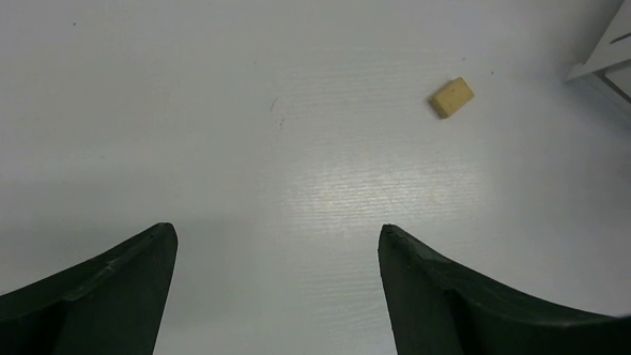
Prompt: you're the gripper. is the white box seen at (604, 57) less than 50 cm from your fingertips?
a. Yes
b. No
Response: a

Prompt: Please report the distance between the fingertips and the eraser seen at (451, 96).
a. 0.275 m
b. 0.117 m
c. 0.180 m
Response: a

